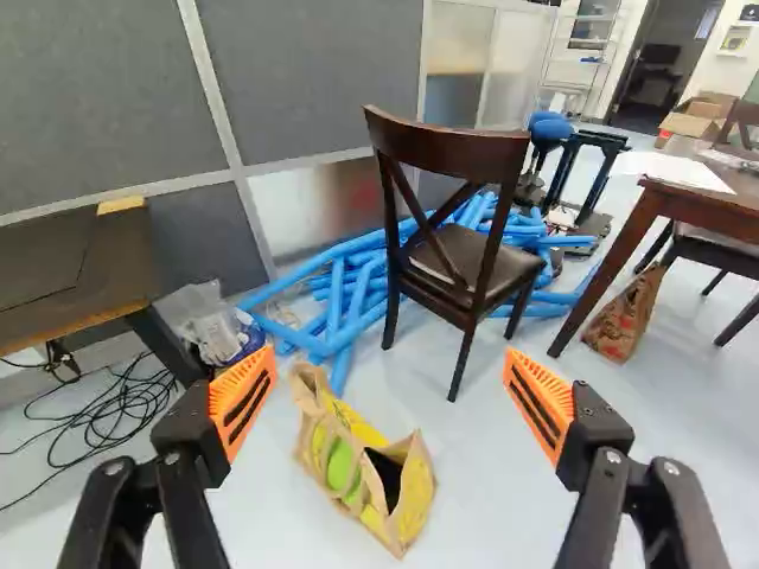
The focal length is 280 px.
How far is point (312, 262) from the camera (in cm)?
138.8
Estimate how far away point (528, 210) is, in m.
2.240
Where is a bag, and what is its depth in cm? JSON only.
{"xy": [381, 483], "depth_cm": 59.9}
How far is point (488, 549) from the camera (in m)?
0.752
